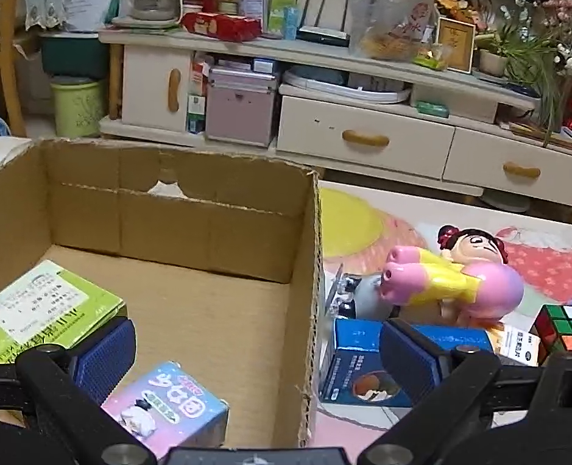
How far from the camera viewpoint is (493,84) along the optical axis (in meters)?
1.229

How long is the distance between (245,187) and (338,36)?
3.962 feet

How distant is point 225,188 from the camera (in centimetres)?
33.1

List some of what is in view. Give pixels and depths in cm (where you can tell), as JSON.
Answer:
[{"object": "pastel blue-pink box", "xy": [169, 408]}, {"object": "blue box", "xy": [351, 372], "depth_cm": 26.5}, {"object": "open cardboard box", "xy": [187, 195], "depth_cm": 33.4}, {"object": "green box", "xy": [41, 317], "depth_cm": 21.6}, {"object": "doll", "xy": [455, 280]}]

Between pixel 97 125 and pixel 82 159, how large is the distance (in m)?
1.303

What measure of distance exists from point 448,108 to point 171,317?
1.209 meters

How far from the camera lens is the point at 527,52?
1.232 meters

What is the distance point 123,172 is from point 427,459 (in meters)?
0.311

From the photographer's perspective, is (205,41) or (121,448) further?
(205,41)

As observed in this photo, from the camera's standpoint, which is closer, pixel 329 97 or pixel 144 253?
pixel 144 253

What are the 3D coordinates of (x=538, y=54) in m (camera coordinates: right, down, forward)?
(0.809, -0.557, 1.222)

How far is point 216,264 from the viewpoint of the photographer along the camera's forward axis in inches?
14.08

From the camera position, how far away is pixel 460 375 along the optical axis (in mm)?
89

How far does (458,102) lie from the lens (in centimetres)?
128.1

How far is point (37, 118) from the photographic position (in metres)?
1.600

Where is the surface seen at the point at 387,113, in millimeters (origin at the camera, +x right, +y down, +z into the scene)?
(292, -337, 1263)

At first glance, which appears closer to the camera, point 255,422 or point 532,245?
point 255,422

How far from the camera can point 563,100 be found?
4.126ft
